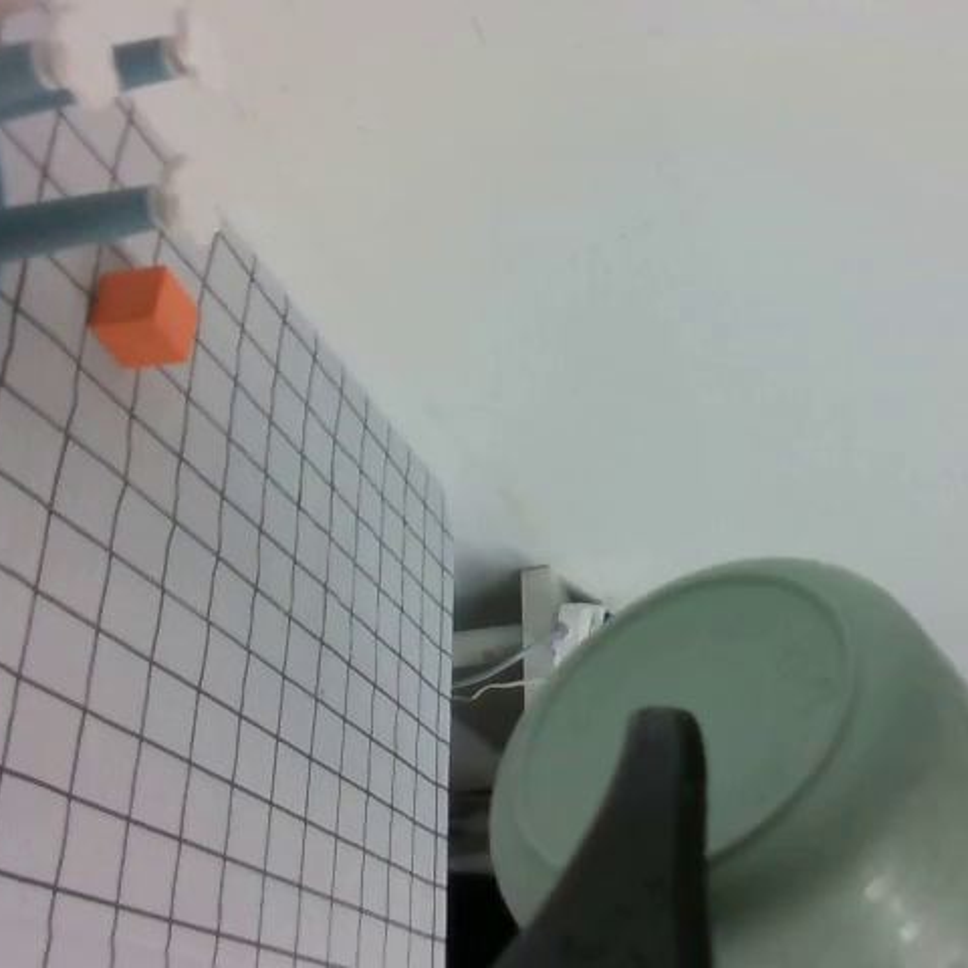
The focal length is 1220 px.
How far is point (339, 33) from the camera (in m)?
0.48
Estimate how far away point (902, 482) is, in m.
0.73
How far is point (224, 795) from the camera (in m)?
0.43
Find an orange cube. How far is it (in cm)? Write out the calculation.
Location: (144, 317)
Endpoints: (142, 267), (142, 368)
Size in pixels = 368 - 267 = 101 px
Real size ~ 3.3 cm
Distance = focal length * real size / size in pixels = 1220 * 3.3 / 101 = 39.9 cm
